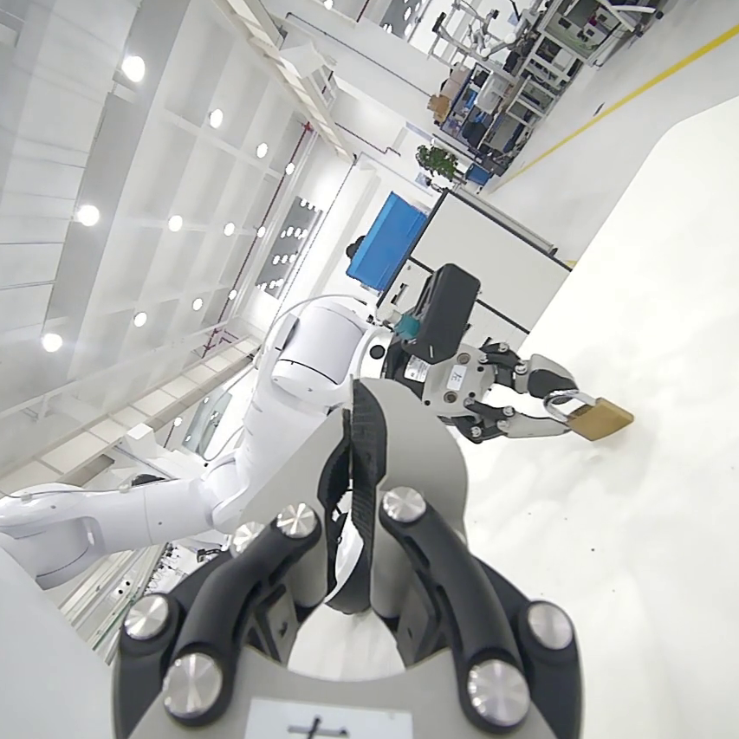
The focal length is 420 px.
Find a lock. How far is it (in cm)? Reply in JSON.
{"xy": [595, 418], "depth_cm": 34.3}
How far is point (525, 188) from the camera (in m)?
4.606
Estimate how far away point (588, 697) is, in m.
0.247
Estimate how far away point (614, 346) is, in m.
0.401
